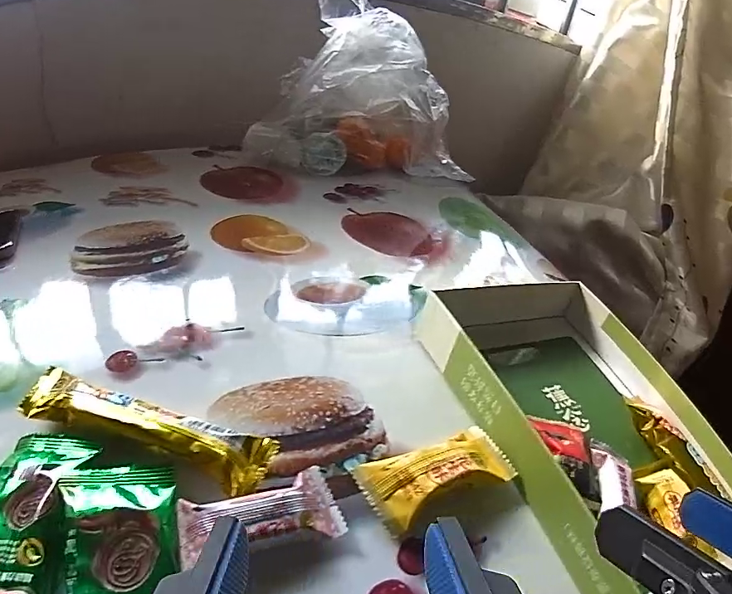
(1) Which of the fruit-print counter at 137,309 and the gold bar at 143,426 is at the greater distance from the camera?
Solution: fruit-print counter
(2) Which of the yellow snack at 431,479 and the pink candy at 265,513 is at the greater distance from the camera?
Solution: yellow snack
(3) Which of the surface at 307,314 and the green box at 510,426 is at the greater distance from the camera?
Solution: surface at 307,314
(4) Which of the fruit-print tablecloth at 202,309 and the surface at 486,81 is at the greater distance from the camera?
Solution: surface at 486,81
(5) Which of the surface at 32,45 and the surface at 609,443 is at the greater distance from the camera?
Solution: surface at 32,45
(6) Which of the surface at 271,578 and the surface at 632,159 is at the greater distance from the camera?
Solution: surface at 632,159
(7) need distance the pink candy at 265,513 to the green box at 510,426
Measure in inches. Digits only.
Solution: 5.3
